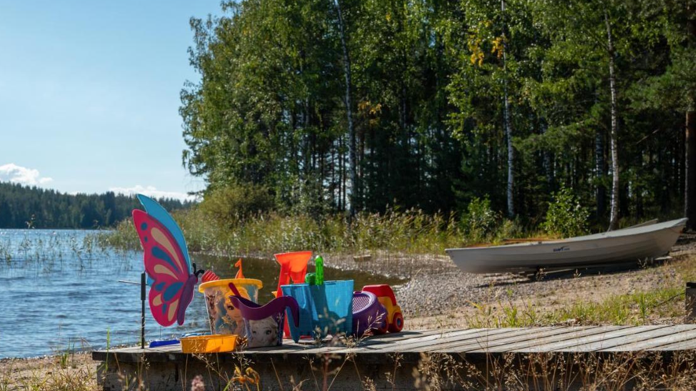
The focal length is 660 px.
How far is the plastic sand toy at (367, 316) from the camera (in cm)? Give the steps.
Endpoints: (359, 291), (359, 337)
Real size ≈ 35.1 cm
Size in pixels = 337 - 291 = 46 px
Depth = focal length × real size / size in pixels = 660 × 35.1 / 46 = 503.6 cm
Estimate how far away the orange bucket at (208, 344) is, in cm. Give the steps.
Endpoints: (180, 345), (237, 342)
Real size ≈ 38.0 cm
Size in pixels = √((237 - 180)² + (345 - 342)²) = 57 px
Depth = focal length × real size / size in pixels = 660 × 38.0 / 57 = 440.0 cm
